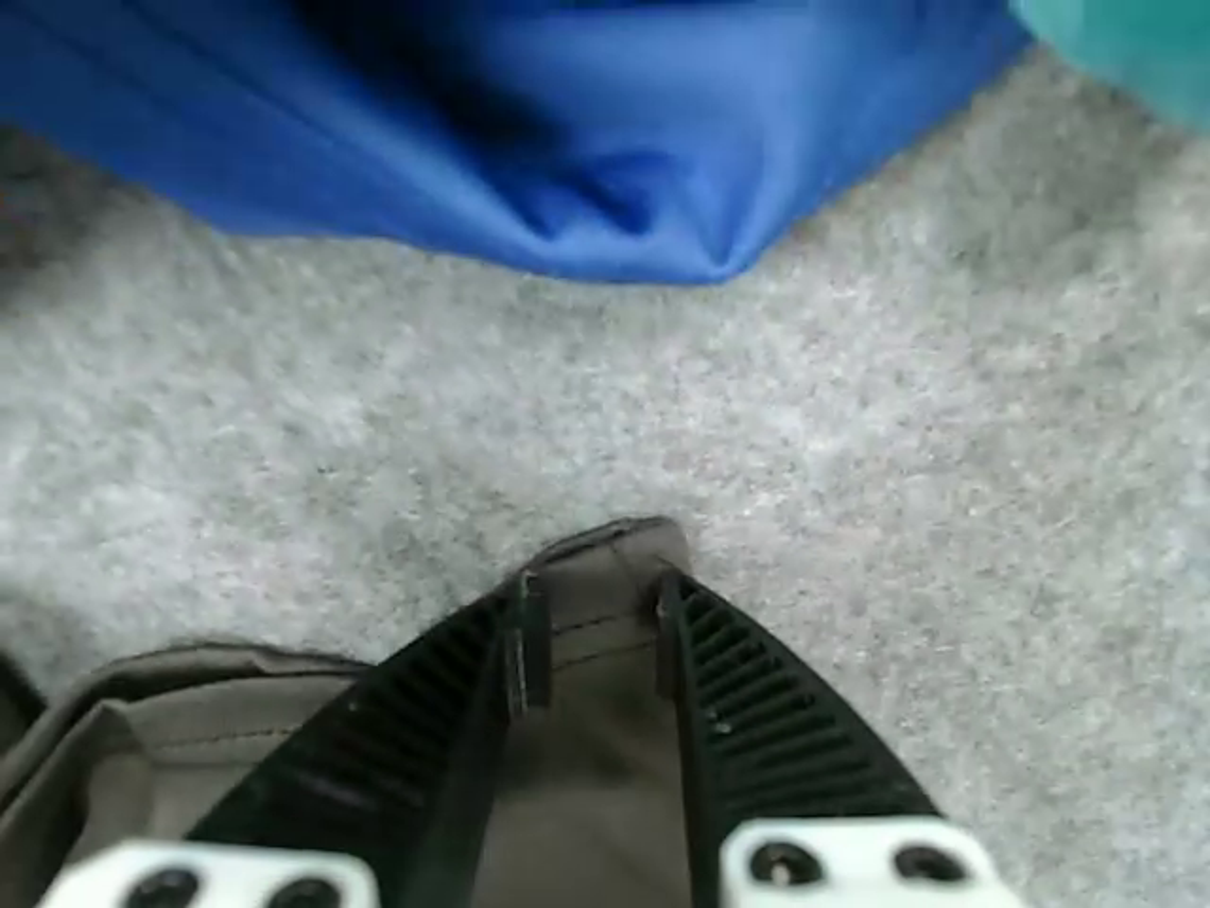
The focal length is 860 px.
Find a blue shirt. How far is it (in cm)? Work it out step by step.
Pixel: (570, 133)
Endpoints: (51, 141), (910, 141)
Size in the image = 910 - 51 = 859 px
Physical size ≈ 9.0 cm
Depth = focal length * physical size / size in the image = 860 * 9.0 / 859 = 9.0 cm
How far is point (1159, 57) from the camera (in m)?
0.075
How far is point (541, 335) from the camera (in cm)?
12.1
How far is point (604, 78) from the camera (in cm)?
8.9
